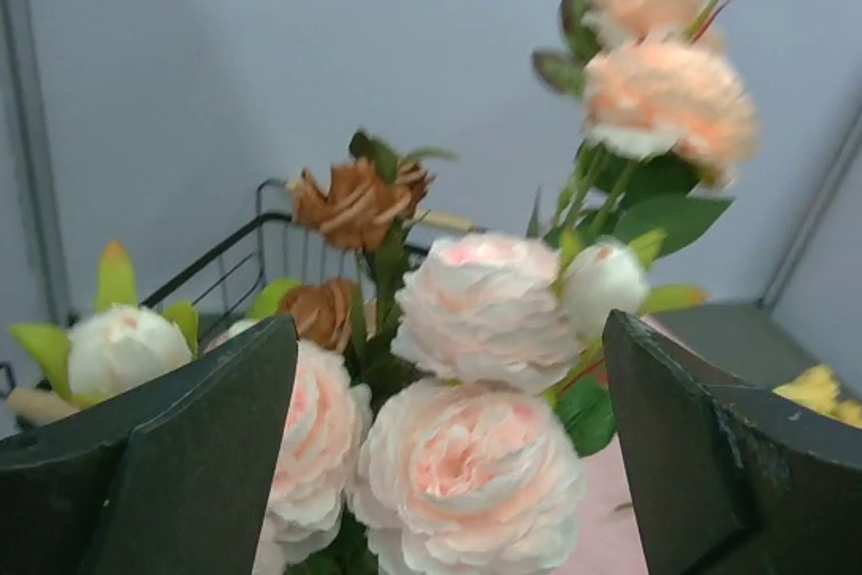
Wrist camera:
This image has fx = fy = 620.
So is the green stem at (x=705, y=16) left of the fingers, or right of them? right
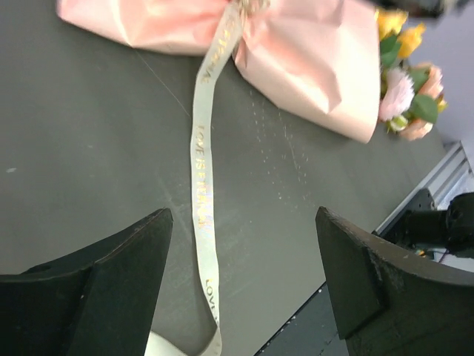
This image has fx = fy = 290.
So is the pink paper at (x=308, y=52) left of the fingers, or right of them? right
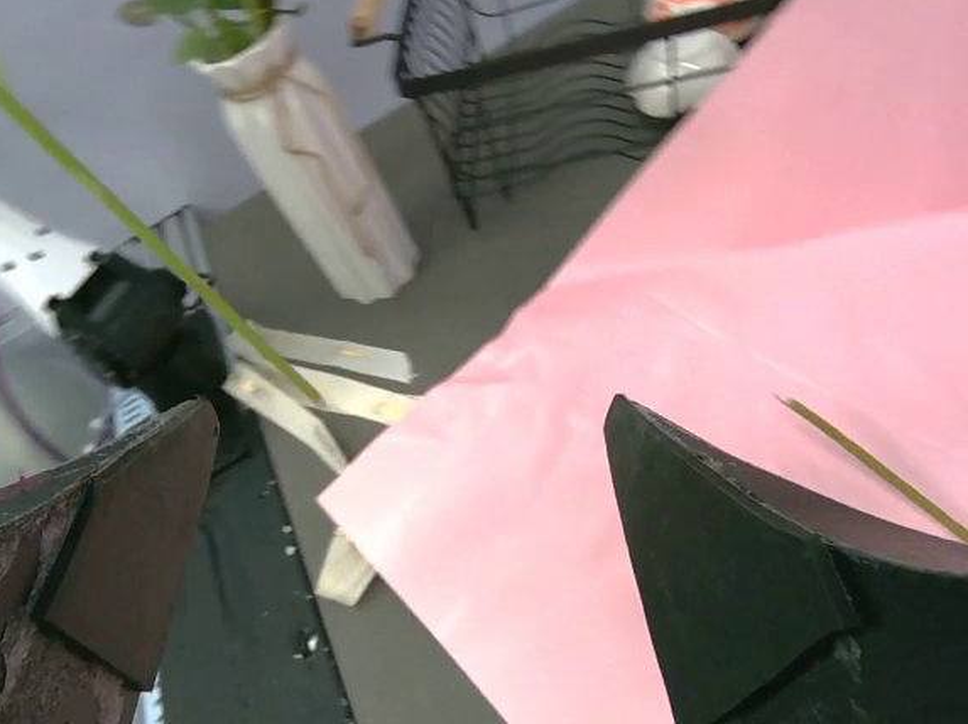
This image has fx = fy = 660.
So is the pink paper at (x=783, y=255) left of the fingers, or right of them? right
